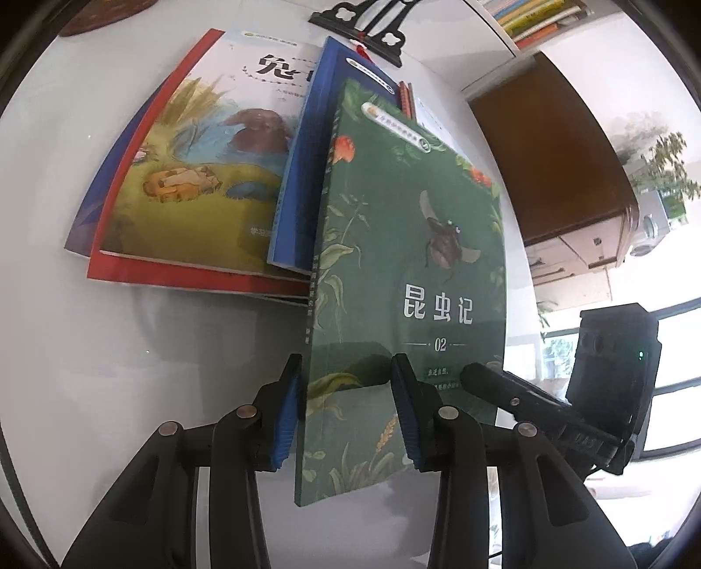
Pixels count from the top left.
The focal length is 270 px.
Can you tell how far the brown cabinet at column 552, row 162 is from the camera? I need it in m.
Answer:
0.337 m
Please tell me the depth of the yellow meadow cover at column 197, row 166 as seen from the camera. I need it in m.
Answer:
0.103 m
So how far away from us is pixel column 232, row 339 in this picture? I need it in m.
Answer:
0.119 m
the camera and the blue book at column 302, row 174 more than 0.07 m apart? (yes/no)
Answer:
yes
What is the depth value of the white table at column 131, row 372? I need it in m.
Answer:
0.088 m
